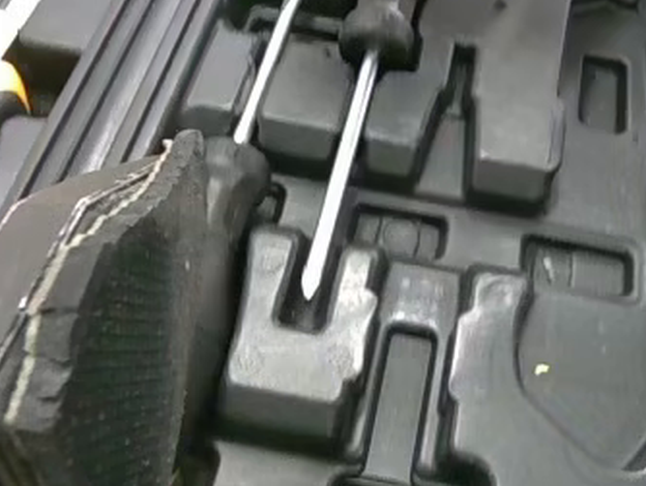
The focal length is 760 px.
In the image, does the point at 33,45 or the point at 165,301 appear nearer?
the point at 165,301

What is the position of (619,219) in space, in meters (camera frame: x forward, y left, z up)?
(0.189, -0.076, 0.006)

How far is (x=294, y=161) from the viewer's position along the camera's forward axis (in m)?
0.199

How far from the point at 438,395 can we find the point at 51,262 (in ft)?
0.374

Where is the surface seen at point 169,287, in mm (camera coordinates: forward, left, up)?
(83, 16, -5)

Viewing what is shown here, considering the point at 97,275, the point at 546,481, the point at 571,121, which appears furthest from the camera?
the point at 571,121

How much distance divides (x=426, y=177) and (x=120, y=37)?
0.298 feet

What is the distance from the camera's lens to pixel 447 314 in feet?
0.577

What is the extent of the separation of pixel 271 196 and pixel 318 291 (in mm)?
31

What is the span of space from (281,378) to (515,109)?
9.7cm

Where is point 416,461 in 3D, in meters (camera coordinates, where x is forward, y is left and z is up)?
(0.161, -0.020, -0.046)

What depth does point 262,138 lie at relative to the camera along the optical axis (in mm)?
201

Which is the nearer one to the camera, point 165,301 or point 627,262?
point 165,301

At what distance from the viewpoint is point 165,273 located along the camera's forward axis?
0.270 ft

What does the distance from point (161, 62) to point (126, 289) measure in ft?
0.489

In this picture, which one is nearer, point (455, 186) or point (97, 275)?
point (97, 275)

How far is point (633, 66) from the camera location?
22.2cm

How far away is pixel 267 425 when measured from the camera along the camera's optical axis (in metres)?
0.161

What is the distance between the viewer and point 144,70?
0.209m

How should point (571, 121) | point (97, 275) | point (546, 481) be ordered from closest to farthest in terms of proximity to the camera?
point (97, 275) < point (546, 481) < point (571, 121)

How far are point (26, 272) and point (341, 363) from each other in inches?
4.12

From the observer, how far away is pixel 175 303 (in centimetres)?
8.6

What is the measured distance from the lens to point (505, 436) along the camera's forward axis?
0.154 metres
